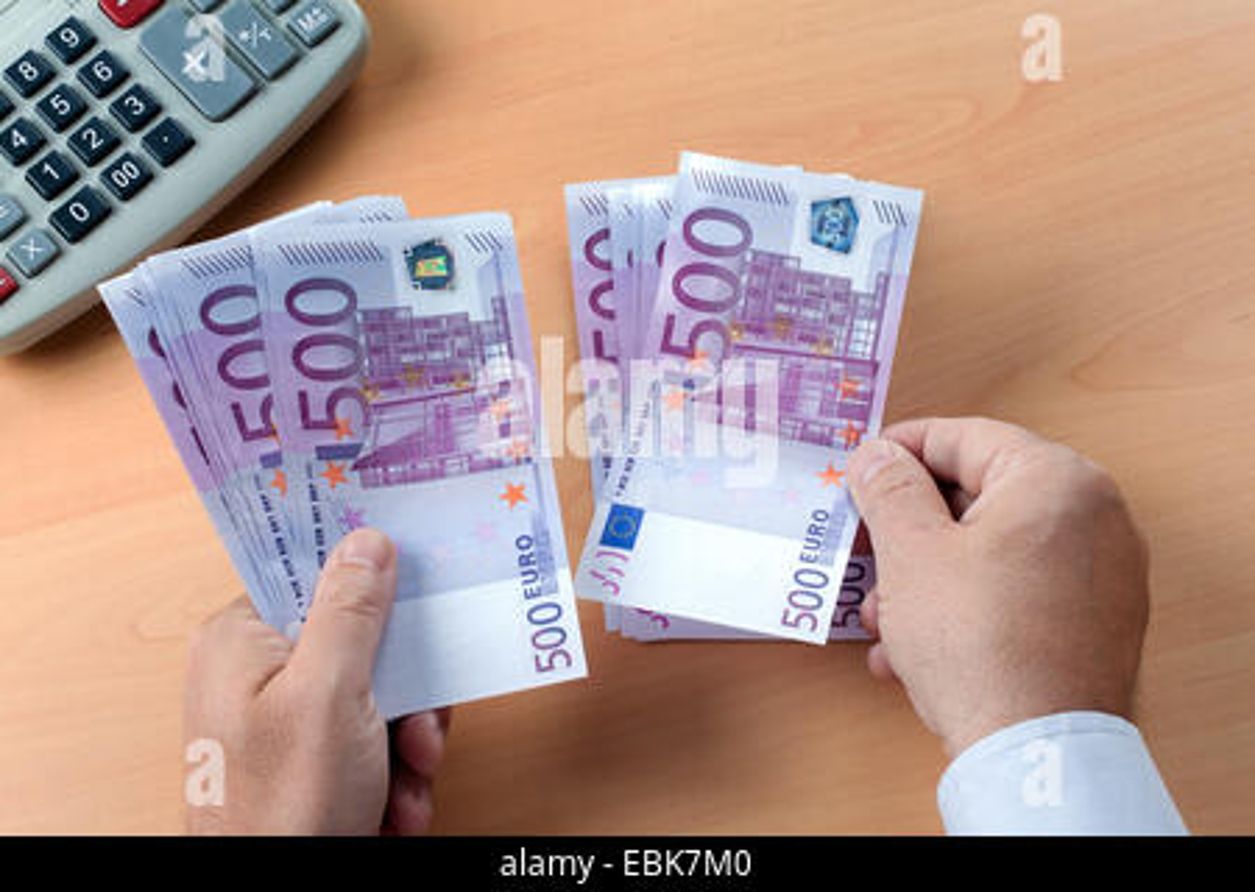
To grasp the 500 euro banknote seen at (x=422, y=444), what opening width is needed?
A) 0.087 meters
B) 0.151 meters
A)
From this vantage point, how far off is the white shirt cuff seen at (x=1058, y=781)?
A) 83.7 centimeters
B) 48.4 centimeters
B)
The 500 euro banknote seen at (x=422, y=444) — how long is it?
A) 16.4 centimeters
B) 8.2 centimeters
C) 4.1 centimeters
A)
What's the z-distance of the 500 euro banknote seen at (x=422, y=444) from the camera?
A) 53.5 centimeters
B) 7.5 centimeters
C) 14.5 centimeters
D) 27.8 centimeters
A)
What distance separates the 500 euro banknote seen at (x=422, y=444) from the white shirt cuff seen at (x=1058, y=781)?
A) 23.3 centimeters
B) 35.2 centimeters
A)
